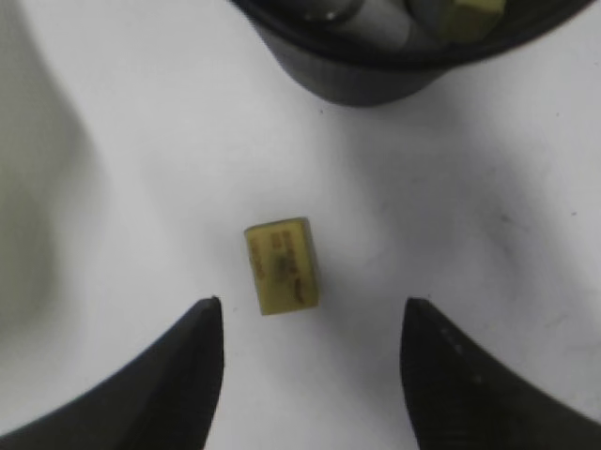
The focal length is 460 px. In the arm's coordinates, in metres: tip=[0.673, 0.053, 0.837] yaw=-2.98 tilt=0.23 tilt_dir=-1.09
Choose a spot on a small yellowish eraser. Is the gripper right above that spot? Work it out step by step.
Small yellowish eraser: at (280, 246)
Where the gripper would land: (318, 284)
Offset right in the image ≈ -0.015 m
Offset up in the image ≈ 0.015 m
Image right, in the arm's axes = (cos(yaw), sin(yaw)) = (cos(-2.98), sin(-2.98)) = (-0.987, -0.161)
Image up, in the arm's axes = (-sin(yaw), cos(yaw)) = (0.161, -0.987)
Move = offset right * image right + offset up * image up = -0.015 * (-0.987, -0.161) + 0.015 * (0.161, -0.987) = (0.017, -0.012) m
Goal = tip + move = (0.673, 0.053) + (0.017, -0.012) = (0.690, 0.041) m
Length of the move = sqrt(0.017^2 + (-0.012)^2) = 0.021 m
Lined up (within 0.02 m)? 0.021 >= 0.02, so no
